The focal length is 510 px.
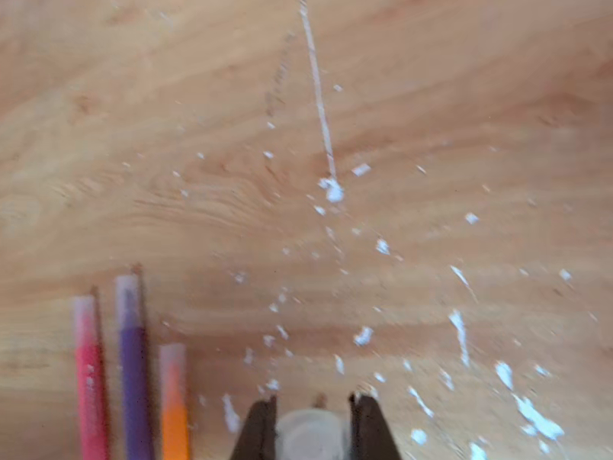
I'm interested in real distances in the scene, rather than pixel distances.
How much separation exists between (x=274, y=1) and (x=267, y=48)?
3.4cm

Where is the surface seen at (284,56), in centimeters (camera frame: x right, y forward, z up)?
(-1.5, 34.0, 11.3)

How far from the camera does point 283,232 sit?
0.325 m

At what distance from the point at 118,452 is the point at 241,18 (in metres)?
0.300

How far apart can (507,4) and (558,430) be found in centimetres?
18.8

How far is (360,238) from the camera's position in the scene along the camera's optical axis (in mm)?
292

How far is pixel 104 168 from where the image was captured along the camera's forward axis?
0.444 metres

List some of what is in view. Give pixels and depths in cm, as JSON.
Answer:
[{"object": "pink pen", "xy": [92, 403], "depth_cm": 39.7}]

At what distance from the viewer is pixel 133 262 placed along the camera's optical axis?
0.406 meters

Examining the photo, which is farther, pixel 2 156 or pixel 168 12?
pixel 2 156

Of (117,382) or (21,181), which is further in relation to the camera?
(21,181)

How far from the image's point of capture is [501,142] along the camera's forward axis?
0.251 m

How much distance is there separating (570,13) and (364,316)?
179 millimetres

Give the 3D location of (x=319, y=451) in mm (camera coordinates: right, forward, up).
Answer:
(2, 87, -31)

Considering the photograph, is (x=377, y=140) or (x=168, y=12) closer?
(x=377, y=140)

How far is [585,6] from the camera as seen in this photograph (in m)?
0.232

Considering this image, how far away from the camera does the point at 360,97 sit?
301mm

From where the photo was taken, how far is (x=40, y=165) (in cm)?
50.7
